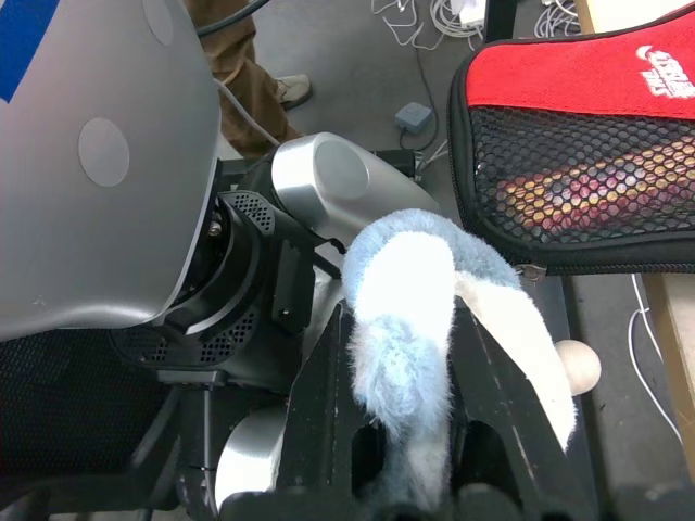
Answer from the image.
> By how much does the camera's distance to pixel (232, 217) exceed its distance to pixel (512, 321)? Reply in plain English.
Around 17.0 centimetres deeper.
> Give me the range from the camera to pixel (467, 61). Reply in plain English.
Roughly 22.2 centimetres.
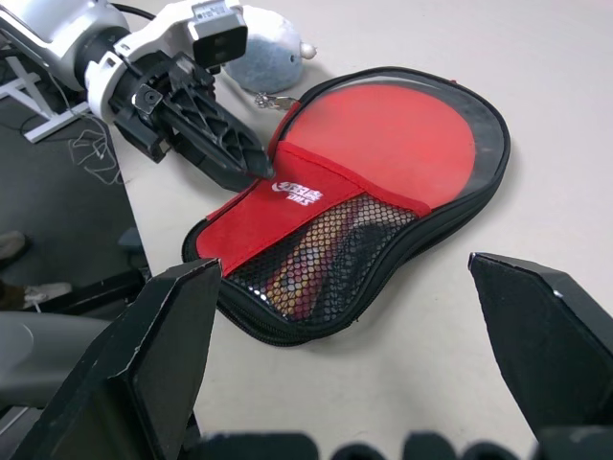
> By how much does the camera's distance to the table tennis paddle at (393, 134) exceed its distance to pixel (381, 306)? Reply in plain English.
Around 7.3 centimetres deeper.
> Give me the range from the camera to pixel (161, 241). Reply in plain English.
Roughly 26.5 centimetres.
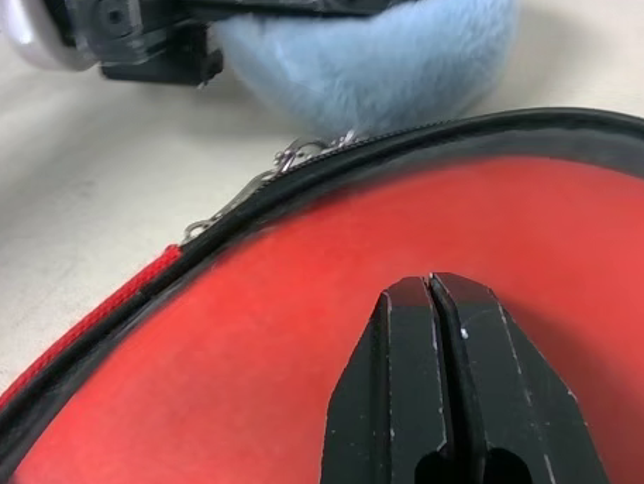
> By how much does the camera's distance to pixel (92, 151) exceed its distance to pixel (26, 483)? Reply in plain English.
Around 9.4 centimetres deeper.
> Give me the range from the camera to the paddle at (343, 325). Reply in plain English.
Roughly 10.8 centimetres.
